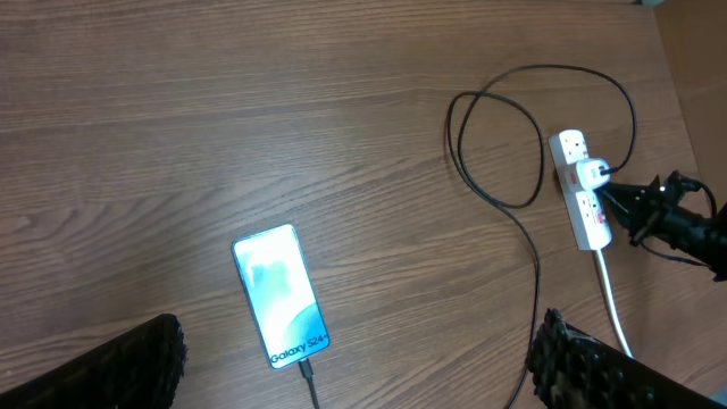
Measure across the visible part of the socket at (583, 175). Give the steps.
True size: about 20.7 cm
Opposite edges: (571, 130), (603, 247)
Apparent size = sqrt((603 - 571)^2 + (247 - 130)^2) = 121 px
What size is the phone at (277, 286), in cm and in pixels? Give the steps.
True size: about 15.7 cm
Opposite edges: (261, 233), (301, 359)
Apparent size = sqrt((301 - 261)^2 + (359 - 233)^2) = 132 px
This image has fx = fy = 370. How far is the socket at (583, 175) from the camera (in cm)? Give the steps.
Distance = focal length * true size / apparent size = 370 * 20.7 / 121 = 63.3 cm
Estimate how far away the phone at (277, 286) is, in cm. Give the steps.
Distance = focal length * true size / apparent size = 370 * 15.7 / 132 = 44.0 cm
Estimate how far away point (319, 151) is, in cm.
49.1
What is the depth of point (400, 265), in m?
0.511
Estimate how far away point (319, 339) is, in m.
0.448
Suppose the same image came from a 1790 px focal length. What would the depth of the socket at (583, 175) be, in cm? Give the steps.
Distance = focal length * true size / apparent size = 1790 * 20.7 / 121 = 306.2 cm
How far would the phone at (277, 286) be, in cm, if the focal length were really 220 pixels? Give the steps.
Distance = focal length * true size / apparent size = 220 * 15.7 / 132 = 26.2 cm
